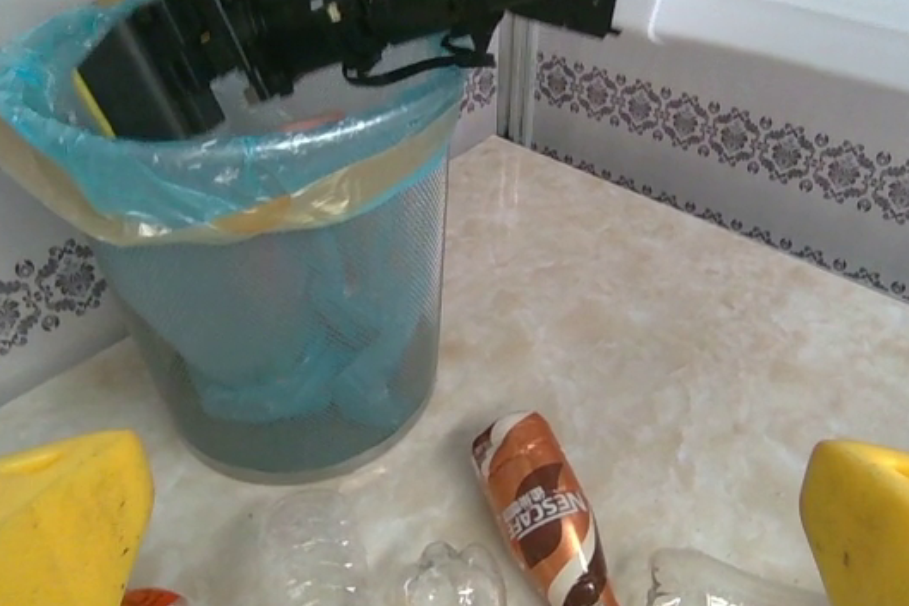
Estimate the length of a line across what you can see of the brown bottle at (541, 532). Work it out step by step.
True span ≈ 5.3 cm
Edge pixels: (511, 548), (589, 509)
Apparent span = √((589 − 511)² + (548 − 509)²) = 87 px
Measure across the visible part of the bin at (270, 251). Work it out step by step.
True span ≈ 23.7 cm
Edge pixels: (118, 301), (452, 68)
Apparent span = √((452 − 118)² + (301 − 68)²) = 407 px
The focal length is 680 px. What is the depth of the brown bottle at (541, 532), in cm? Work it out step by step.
Distance = focal length × true span / apparent span = 680 × 5.3 / 87 = 41.4 cm
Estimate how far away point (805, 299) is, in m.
0.645
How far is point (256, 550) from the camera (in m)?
0.437
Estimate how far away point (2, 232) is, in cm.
49.6
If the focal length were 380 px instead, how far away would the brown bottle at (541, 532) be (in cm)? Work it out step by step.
Distance = focal length × true span / apparent span = 380 × 5.3 / 87 = 23.1 cm
